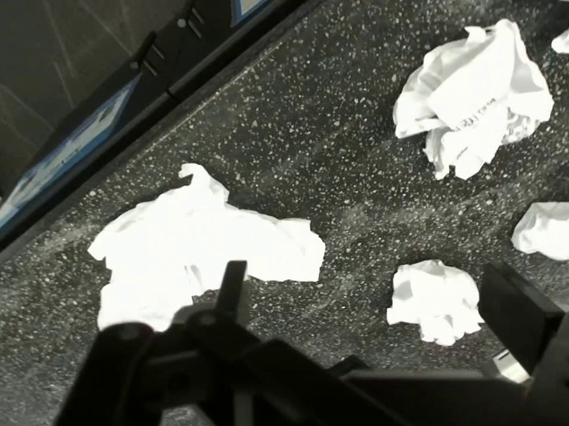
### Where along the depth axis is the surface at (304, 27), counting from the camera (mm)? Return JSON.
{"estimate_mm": 268}

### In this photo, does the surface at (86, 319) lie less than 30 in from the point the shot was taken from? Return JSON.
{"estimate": true}

